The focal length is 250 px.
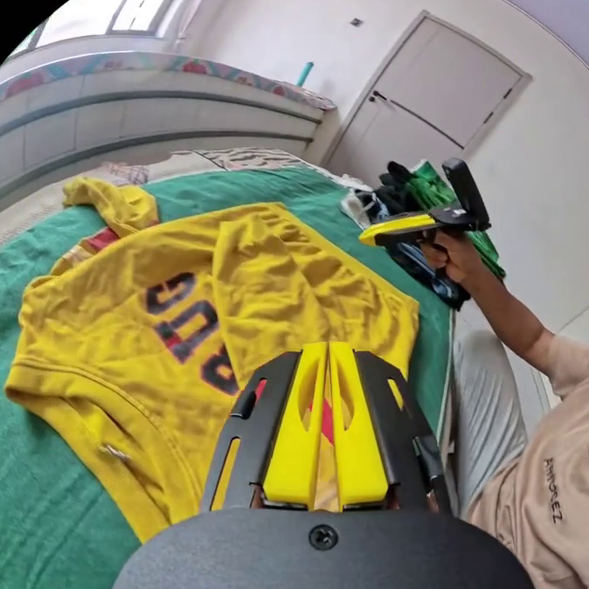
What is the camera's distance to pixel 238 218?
22.49 inches

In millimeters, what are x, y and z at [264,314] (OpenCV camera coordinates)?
(-53, 33, 432)

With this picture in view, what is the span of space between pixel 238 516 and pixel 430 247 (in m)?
0.432

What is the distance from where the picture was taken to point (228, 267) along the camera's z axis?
46.7 cm

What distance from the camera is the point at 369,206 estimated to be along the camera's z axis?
0.924 meters

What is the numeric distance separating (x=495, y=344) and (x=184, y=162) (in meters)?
1.201

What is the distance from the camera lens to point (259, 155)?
45.15 inches

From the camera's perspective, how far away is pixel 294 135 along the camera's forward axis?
2470 mm

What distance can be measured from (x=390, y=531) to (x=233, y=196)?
78.6 centimetres

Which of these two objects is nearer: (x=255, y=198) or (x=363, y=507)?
(x=363, y=507)

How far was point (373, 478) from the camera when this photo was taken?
5.4 cm

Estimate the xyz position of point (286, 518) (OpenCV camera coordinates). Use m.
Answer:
(-0.004, 0.050, 0.040)

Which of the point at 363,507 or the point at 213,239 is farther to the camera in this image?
the point at 213,239

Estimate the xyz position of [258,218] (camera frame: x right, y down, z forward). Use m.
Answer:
(-0.088, -0.183, 0.583)

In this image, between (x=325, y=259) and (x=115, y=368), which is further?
(x=325, y=259)

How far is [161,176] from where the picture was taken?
70.0 cm

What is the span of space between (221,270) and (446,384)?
1.854ft

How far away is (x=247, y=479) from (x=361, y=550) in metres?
0.038

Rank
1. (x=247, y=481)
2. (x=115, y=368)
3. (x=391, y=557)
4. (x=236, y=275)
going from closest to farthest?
1. (x=391, y=557)
2. (x=247, y=481)
3. (x=115, y=368)
4. (x=236, y=275)

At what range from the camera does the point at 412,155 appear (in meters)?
2.346

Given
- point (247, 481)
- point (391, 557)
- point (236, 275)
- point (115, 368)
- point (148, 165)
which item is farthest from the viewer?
point (148, 165)

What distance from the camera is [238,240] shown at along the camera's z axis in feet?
1.685

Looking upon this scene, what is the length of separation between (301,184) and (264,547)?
109.1 centimetres
